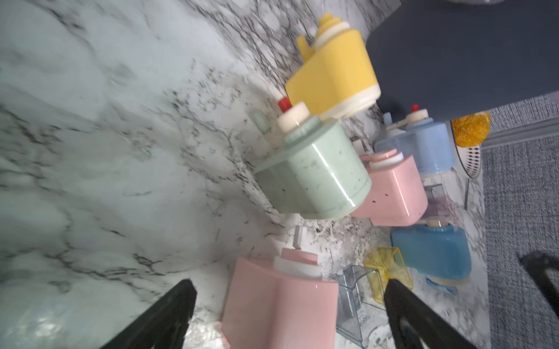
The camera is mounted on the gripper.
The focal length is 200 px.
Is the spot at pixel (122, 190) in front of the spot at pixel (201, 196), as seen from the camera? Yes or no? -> yes
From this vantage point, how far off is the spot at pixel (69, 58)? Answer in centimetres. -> The camera is 12.3 centimetres from the spot at pixel (69, 58).
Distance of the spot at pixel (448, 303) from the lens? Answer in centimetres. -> The spot at pixel (448, 303) sits about 38.2 centimetres away.
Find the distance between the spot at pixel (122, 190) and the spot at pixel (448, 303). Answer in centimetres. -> About 54.4 centimetres apart.
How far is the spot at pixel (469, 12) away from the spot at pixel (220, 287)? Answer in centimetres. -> That's roughly 35.8 centimetres.
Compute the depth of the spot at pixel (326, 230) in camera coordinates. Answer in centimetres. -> I'd estimate 22.8 centimetres.
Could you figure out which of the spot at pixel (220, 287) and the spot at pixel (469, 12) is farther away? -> That's the spot at pixel (469, 12).
